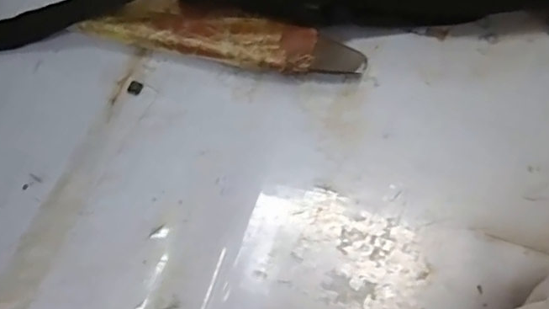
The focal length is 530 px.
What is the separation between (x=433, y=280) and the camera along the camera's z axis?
0.281 meters

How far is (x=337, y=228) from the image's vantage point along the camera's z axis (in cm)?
29.1

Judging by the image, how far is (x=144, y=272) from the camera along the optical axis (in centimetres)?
28.1

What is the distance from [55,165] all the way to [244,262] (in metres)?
0.125

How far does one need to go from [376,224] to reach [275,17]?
0.455 feet

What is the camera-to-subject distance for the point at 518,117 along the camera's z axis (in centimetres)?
31.8

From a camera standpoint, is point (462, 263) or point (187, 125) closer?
point (462, 263)

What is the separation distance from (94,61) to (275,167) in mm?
135

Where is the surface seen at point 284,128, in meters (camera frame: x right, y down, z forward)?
(0.006, -0.015, 0.314)

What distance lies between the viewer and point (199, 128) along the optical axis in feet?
1.034

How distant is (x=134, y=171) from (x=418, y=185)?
0.162 metres

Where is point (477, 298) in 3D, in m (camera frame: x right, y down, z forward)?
(0.105, 0.075, 0.277)

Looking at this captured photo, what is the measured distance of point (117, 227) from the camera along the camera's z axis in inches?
11.42

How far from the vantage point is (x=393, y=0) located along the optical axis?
0.330 meters

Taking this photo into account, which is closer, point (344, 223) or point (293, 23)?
point (344, 223)

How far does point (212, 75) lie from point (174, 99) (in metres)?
0.028

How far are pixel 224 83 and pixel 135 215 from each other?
97mm

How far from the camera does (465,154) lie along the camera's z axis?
0.309 meters

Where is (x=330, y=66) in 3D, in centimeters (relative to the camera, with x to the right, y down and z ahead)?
(3.4, -5.3, 32.0)

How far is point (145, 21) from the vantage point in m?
0.326
